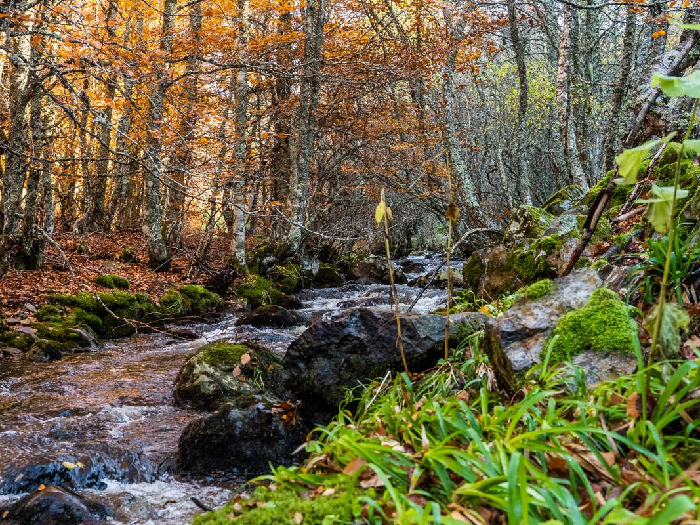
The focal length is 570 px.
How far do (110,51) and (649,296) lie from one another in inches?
250

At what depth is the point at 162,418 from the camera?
5.27 metres

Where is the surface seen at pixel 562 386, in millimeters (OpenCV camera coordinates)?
(1005, 593, 2811)

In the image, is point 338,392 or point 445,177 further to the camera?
point 445,177

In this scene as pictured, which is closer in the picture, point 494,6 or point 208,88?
point 494,6

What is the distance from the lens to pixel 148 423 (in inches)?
202

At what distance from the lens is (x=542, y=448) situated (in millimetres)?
2013

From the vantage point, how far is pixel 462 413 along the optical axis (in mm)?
2772

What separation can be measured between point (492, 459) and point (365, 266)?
15.9 metres

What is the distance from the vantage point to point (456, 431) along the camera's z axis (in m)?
2.47

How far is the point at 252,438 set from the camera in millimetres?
4260

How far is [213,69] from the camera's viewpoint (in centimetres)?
763

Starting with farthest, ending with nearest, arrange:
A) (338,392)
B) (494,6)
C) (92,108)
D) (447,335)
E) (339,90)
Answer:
(339,90), (494,6), (92,108), (338,392), (447,335)

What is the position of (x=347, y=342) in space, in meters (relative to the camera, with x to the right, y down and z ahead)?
(-0.03, 0.67, 4.74)

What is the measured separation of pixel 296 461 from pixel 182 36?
38.3ft

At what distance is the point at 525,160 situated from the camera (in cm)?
1733

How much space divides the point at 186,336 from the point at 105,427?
453cm

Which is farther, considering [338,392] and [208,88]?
[208,88]

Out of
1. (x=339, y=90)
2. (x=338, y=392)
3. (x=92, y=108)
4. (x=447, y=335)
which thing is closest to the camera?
(x=447, y=335)

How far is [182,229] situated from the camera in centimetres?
1660

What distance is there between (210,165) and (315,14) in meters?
6.86

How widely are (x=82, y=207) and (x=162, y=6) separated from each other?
730 centimetres

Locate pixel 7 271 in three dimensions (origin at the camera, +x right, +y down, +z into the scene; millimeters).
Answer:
(-6687, 173, 10567)
